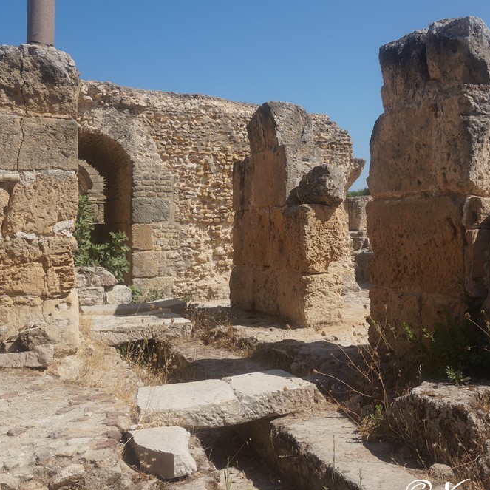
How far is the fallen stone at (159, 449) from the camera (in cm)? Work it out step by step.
Edges: (128, 440), (189, 440)
True size ≈ 33.4 cm
Apparent size = 189 - 128 = 61 px
Focal length ≈ 590 px
Distance from the camera = focal length · true size / apparent size = 590 · 33.4 / 61 = 323.0 cm
